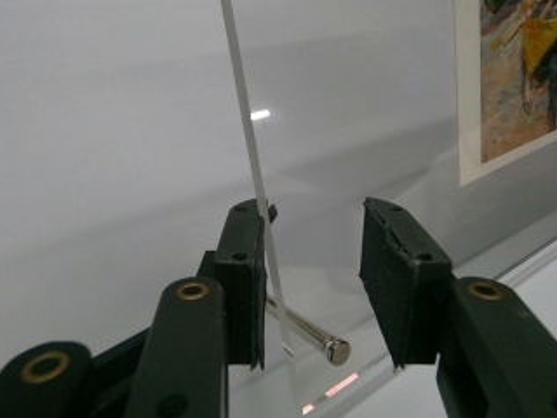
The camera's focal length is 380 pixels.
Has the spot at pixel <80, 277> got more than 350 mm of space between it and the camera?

No.

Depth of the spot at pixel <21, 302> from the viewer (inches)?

5.6 in.

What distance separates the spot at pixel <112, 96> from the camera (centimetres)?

22.9 cm.

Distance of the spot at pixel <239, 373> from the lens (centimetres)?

14.0 cm.

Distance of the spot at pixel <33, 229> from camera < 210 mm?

Yes.

